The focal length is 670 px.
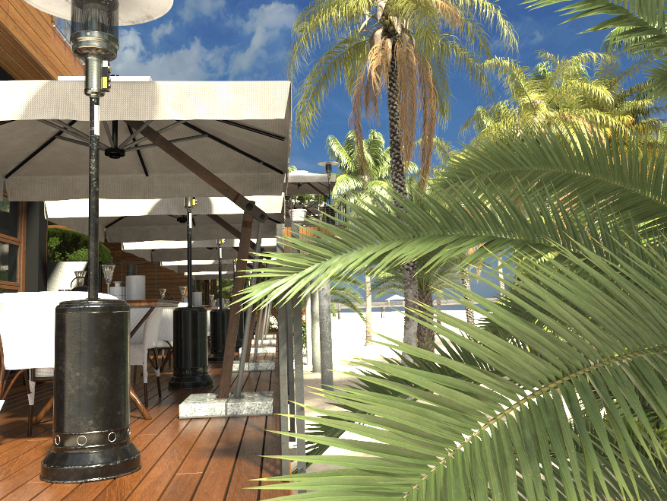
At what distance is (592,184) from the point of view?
325 cm

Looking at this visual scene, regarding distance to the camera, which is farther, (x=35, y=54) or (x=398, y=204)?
(x=398, y=204)

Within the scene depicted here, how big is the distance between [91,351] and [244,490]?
0.87 m

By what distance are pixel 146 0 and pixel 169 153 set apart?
5.16ft

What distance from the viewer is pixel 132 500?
2414mm

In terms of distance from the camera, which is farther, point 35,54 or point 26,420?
point 35,54

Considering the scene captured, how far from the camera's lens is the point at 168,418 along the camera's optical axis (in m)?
4.32

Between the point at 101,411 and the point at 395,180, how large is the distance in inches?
618

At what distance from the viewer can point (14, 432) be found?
401 cm

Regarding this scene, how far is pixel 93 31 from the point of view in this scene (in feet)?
9.75

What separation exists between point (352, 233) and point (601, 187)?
1383 millimetres

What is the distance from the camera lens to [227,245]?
402 inches

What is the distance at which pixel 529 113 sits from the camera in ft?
59.8

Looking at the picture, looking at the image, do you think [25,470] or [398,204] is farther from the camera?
[398,204]

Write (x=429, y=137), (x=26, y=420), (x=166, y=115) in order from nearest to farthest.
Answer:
(x=166, y=115) → (x=26, y=420) → (x=429, y=137)

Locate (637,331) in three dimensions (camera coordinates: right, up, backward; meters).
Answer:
(0.62, -0.17, -1.37)

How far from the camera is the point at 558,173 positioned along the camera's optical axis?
3398 millimetres

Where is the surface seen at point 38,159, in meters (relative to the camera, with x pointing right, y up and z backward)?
(-2.41, 0.75, -5.52)

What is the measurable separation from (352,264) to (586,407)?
4.24ft

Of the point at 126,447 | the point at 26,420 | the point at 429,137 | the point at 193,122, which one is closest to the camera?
the point at 126,447

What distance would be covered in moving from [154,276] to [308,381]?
6687mm

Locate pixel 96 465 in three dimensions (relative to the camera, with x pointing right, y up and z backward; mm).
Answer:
(-944, -858, -2726)

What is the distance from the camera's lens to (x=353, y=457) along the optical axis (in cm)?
106
